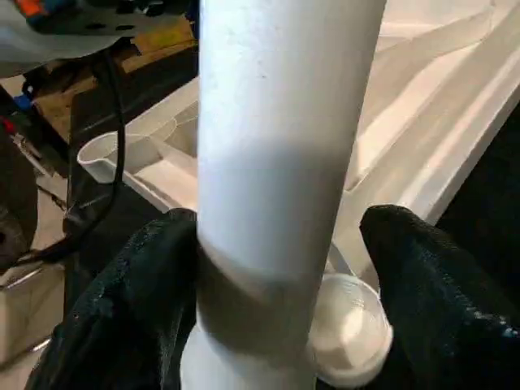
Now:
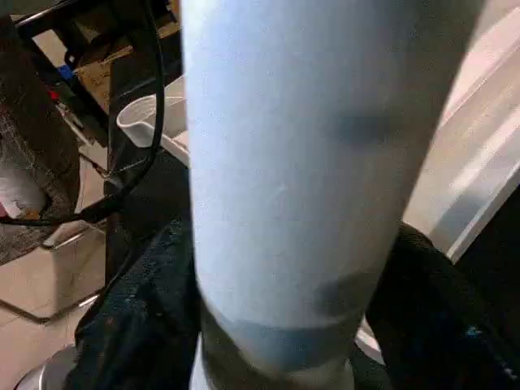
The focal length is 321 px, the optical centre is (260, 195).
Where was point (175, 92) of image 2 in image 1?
[137, 129]
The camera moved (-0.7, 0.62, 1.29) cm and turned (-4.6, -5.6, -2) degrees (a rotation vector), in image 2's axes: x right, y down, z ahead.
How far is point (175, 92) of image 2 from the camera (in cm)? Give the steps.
In image 1: (137, 129)
Lens distortion: small
Without the rotation = (137, 129) rotated by (4.6, 5.6, 2) degrees = (172, 100)
Shift in y = 100 − 92 = 8 px, too small to triangulate
Depth ≈ 40.5 cm
